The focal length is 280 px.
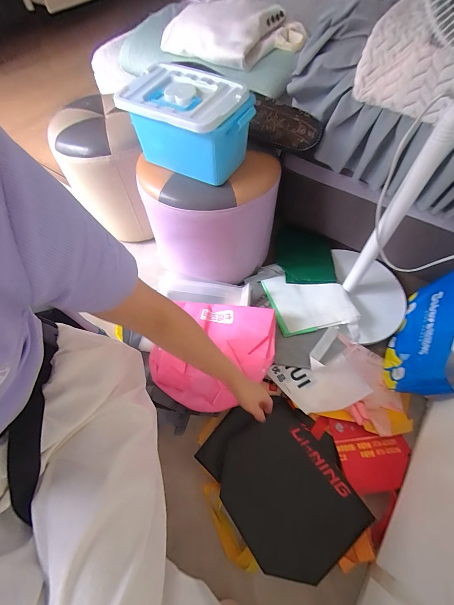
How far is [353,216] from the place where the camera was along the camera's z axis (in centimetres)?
82.2

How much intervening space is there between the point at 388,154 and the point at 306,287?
37.6 cm

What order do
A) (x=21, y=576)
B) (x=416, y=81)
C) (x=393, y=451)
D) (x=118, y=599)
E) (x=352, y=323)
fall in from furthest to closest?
(x=352, y=323) > (x=393, y=451) > (x=416, y=81) > (x=21, y=576) > (x=118, y=599)

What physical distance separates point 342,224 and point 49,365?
2.768 feet

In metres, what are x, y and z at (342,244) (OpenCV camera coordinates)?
(0.381, -0.190, 0.920)

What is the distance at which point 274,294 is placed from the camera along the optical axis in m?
0.821

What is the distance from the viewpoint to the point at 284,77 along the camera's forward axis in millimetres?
658

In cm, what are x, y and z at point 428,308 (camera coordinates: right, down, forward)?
(52.2, 1.7, 72.0)

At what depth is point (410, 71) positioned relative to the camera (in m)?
0.501

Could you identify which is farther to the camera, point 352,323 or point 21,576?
point 352,323

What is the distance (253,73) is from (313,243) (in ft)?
1.707

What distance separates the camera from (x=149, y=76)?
23.88 inches

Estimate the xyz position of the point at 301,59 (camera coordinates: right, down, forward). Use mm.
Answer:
(163, -535, 612)

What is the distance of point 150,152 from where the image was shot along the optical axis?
639 millimetres

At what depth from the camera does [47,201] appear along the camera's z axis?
0.601 ft

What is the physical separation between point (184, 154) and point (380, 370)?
2.283 ft

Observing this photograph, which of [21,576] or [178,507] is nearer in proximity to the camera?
[21,576]

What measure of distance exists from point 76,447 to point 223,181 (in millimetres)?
556

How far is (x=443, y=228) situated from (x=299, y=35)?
0.607 metres

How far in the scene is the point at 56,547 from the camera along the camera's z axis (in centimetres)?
31.3

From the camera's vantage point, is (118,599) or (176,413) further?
(176,413)

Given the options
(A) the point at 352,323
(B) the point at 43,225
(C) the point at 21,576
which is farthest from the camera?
(A) the point at 352,323

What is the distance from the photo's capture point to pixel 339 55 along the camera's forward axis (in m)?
0.558
